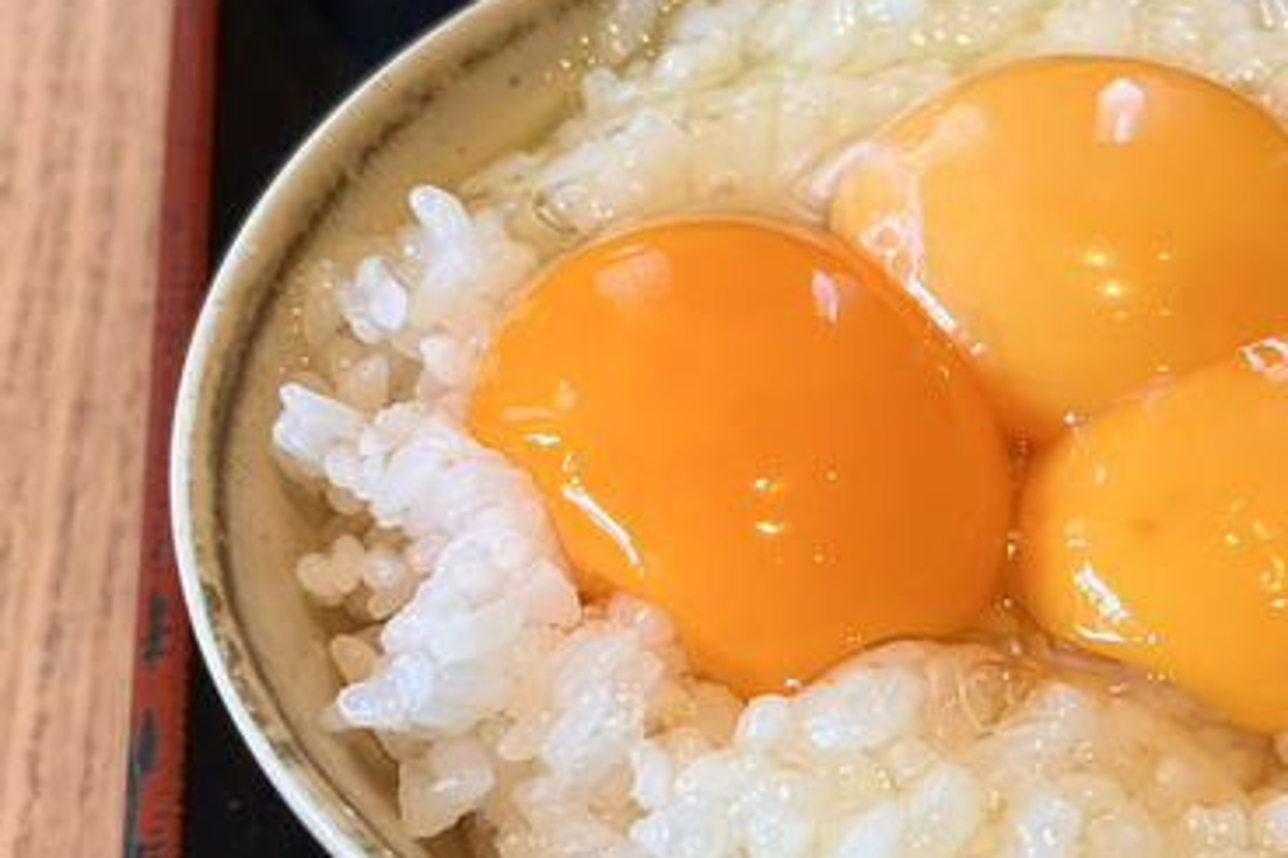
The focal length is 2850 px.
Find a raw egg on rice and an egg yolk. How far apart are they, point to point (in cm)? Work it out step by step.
Raw egg on rice: at (754, 443), depth ~ 20.2 cm
Egg yolk: at (1097, 225), depth ~ 21.2 cm
Difference in the image plane ~ 2.9 cm
Depth difference = 21.2 - 20.2 = 1.0 cm
Total distance = sqrt(difference in the image plane**2 + depth difference**2) = sqrt(2.9**2 + 1.0**2) = 3.1 cm
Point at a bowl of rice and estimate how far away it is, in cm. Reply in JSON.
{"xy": [985, 761], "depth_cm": 19.5}
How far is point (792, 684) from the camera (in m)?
0.203
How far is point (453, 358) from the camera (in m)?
0.212
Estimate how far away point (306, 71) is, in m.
0.270
